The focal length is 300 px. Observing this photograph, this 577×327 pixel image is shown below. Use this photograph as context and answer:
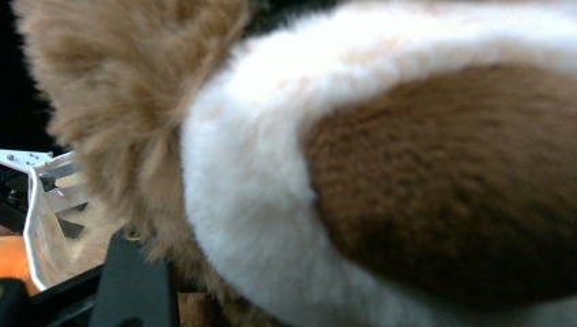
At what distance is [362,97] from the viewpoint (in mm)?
52

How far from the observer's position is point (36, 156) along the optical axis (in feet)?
1.367

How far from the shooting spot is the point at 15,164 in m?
0.386

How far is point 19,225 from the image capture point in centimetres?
39.5

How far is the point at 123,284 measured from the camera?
69 mm

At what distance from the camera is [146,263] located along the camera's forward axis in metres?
0.074

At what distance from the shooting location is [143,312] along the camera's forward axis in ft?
0.206

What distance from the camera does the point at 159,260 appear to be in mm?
75
